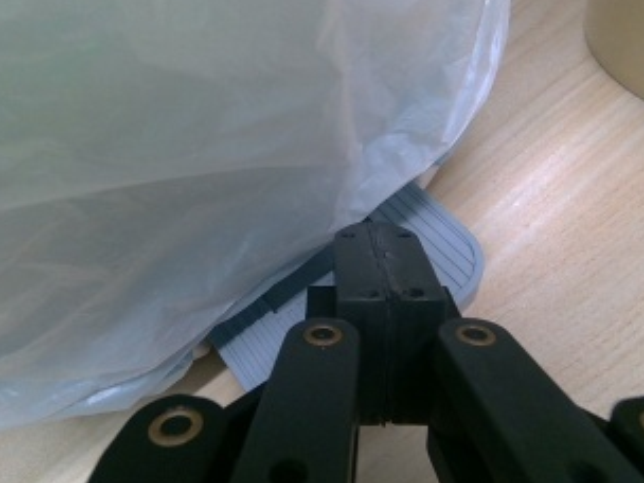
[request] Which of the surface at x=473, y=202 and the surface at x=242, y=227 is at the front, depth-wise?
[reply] surface at x=242, y=227
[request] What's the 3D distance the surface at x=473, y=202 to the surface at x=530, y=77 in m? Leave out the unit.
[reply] 0.058
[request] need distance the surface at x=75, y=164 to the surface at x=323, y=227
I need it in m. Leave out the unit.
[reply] 0.051
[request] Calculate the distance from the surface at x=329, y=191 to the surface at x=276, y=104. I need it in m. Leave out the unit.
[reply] 0.035
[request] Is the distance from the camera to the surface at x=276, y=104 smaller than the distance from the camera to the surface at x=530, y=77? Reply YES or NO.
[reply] YES
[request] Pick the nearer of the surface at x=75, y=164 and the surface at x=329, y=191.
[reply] surface at x=75, y=164
